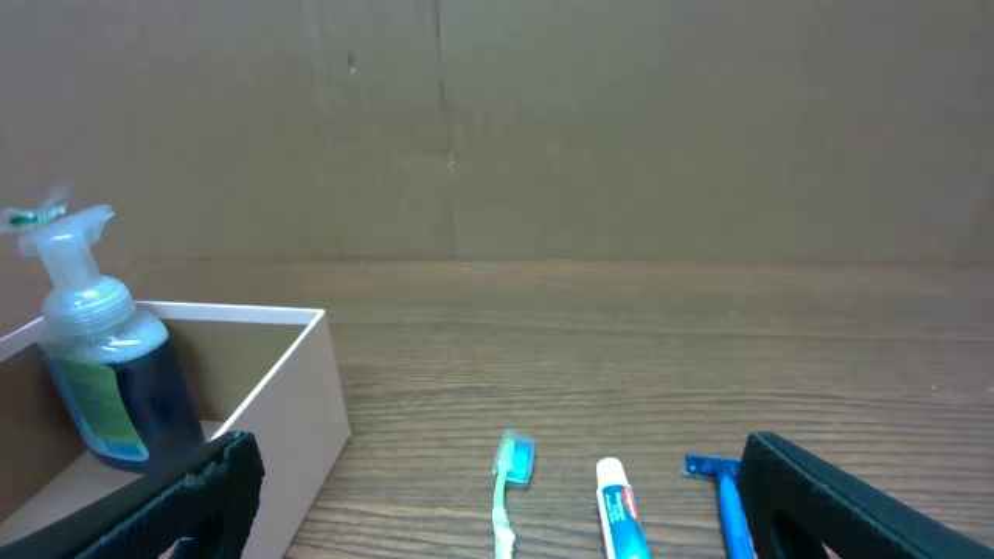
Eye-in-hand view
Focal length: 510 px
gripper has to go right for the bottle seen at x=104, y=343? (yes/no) No.
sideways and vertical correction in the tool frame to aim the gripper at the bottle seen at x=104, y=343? Move 23.0 centimetres left and 8.7 centimetres down.
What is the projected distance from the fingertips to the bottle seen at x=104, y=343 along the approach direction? That'd be 17.8 centimetres.
